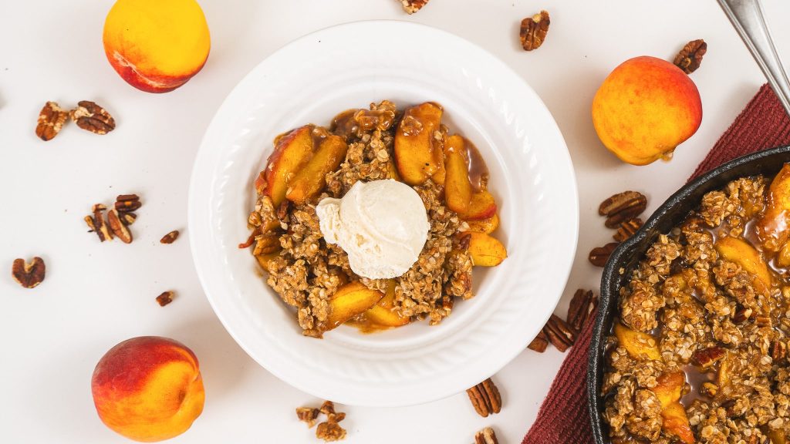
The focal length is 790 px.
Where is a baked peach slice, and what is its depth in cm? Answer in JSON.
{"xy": [419, 144], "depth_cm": 46.6}
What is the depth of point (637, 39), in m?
0.529
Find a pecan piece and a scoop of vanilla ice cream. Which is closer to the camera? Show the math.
Pecan piece: at (622, 208), depth ≈ 51.7 cm
Scoop of vanilla ice cream: at (376, 227), depth ≈ 44.1 cm
Comparison: 44.1 < 51.7
Closer to the camera: scoop of vanilla ice cream
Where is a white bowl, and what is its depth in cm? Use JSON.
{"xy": [470, 113], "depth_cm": 48.9}
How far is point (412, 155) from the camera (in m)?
0.464
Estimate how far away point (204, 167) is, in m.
0.468
